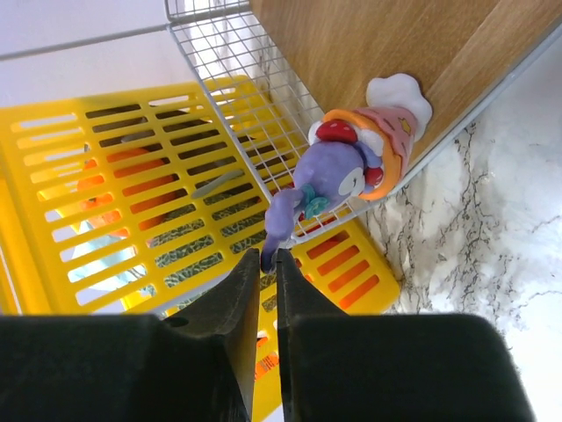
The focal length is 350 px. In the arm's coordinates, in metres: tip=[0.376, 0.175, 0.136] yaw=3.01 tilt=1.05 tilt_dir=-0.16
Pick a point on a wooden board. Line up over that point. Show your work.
Wooden board: at (459, 46)
Spot straight below the gripper: (460, 165)
Offset right in the image ≈ -0.017 m
Offset up in the image ≈ 0.061 m
Image right, in the arm's axes = (cos(yaw), sin(yaw)) = (cos(3.01), sin(3.01)) = (-0.991, 0.131)
Image up, in the arm's axes = (-sin(yaw), cos(yaw)) = (-0.131, -0.991)
Move = offset right × image right + offset up × image up = -0.017 × (-0.991, 0.131) + 0.061 × (-0.131, -0.991) = (0.009, -0.063) m
Target = tip + move = (0.376, 0.175) + (0.009, -0.063) = (0.385, 0.112) m
Length of the move = √(0.009² + (-0.063)²) = 0.064 m
Lined up before moving (within 0.02 m)? 0.064 ≥ 0.02, so no
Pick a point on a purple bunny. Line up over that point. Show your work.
Purple bunny: at (328, 176)
Spot straight below the gripper: (460, 165)
Offset right in the image ≈ -0.006 m
Offset up in the image ≈ 0.027 m (as if seen from straight overhead; perspective puts the point's pixel below the landing spot)
Image right, in the arm's axes = (cos(yaw), sin(yaw)) = (cos(3.01), sin(3.01)) = (-0.991, 0.131)
Image up, in the arm's axes = (-sin(yaw), cos(yaw)) = (-0.131, -0.991)
Move = offset right × image right + offset up × image up = -0.006 × (-0.991, 0.131) + 0.027 × (-0.131, -0.991) = (0.002, -0.028) m
Target = tip + move = (0.376, 0.175) + (0.002, -0.028) = (0.378, 0.147) m
Length of the move = √(0.002² + (-0.028)²) = 0.028 m
Lined up before moving (within 0.02 m)? 0.028 ≥ 0.02, so no
